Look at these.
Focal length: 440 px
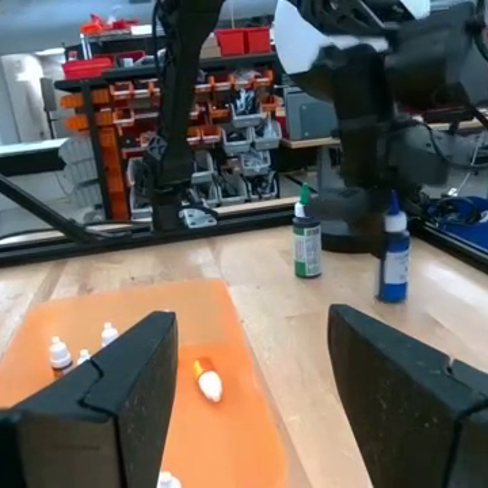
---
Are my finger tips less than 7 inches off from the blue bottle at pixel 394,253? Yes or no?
no
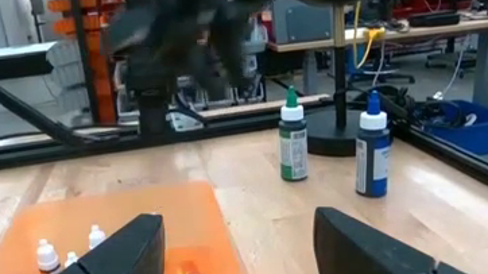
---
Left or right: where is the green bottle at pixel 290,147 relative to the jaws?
right
